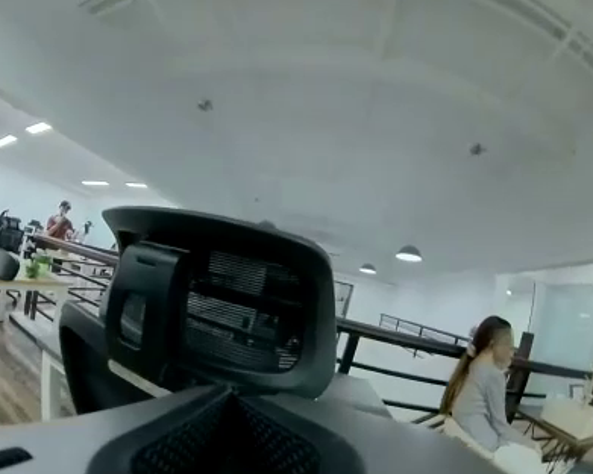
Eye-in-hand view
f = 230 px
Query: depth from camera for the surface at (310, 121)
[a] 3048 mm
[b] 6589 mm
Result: [a] 3048 mm
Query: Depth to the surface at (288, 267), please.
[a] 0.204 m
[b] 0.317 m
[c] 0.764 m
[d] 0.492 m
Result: [a] 0.204 m
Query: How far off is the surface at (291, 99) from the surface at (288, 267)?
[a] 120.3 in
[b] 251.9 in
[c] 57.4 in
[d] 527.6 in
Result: [a] 120.3 in
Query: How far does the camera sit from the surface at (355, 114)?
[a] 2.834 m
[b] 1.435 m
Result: [a] 2.834 m
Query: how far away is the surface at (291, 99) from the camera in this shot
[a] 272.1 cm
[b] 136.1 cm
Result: [a] 272.1 cm
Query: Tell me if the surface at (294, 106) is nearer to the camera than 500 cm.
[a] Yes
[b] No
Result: [a] Yes
